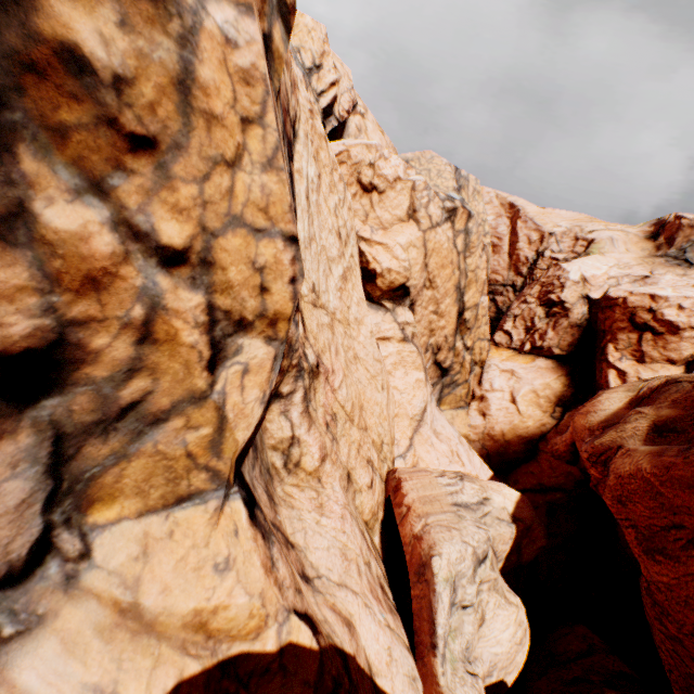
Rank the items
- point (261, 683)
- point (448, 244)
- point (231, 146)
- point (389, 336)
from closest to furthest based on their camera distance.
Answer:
point (231, 146)
point (261, 683)
point (389, 336)
point (448, 244)

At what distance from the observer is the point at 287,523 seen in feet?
32.9

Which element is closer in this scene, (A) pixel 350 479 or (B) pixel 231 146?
(B) pixel 231 146

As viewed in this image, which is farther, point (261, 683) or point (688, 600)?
point (688, 600)

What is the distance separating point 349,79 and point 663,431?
25.4 meters

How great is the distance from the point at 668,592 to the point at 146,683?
531 inches

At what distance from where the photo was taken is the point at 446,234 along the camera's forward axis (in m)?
24.8

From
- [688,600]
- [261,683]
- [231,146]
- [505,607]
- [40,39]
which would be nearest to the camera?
[40,39]

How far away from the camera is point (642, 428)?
1398cm

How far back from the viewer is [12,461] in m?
5.02

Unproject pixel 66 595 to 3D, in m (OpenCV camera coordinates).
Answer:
(-4.58, 4.06, 5.67)

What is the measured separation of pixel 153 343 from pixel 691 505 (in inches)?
559

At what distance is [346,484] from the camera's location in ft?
41.3

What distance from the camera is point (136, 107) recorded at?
15.1ft

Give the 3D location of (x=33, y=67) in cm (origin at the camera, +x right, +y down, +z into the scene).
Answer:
(-341, -303, 377)

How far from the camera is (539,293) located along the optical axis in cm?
3406

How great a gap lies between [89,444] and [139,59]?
5724mm

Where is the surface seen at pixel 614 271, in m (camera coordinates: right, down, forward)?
(25.30, -7.13, 32.84)

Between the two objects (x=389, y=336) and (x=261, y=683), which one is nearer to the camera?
(x=261, y=683)

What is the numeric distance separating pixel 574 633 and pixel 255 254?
21.9m

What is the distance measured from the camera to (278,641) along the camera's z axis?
6715 millimetres

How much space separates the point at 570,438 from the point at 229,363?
20.5 meters

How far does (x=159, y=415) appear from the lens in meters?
6.15
